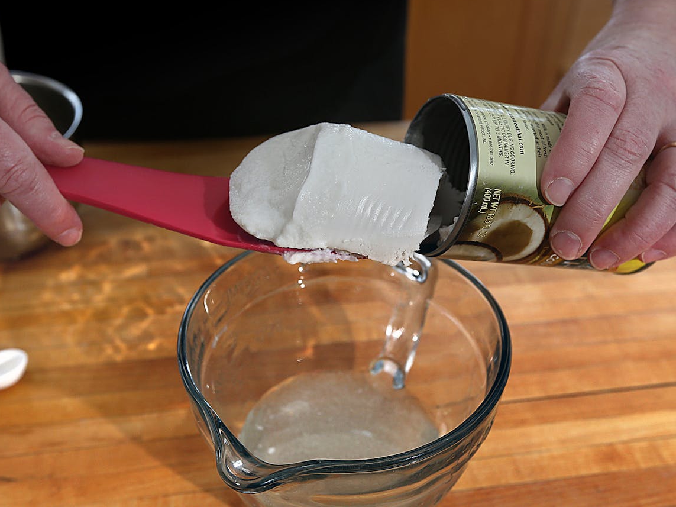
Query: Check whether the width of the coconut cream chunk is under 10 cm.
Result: yep
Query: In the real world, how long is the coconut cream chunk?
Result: approximately 9.3 cm
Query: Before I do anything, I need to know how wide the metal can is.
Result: approximately 8.6 cm
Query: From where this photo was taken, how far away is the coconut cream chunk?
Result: approximately 50.3 cm
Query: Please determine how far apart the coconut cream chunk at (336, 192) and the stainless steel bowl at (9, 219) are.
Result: approximately 23.6 cm
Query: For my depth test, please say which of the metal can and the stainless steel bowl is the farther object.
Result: the stainless steel bowl
